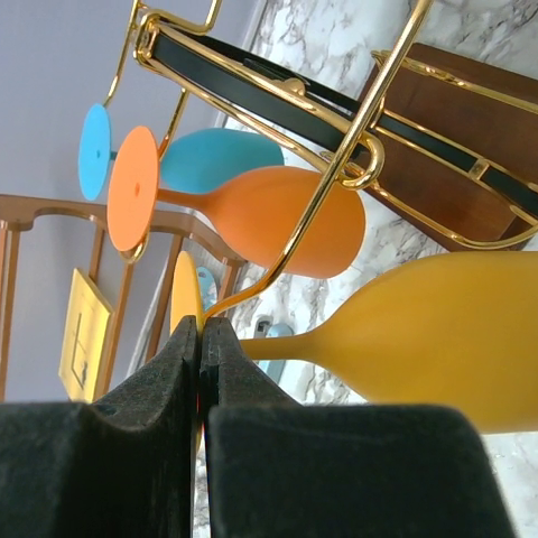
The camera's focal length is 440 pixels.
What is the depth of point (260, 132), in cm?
16.9
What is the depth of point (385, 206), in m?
0.433
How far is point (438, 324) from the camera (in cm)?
15.9
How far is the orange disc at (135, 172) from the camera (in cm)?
25.8
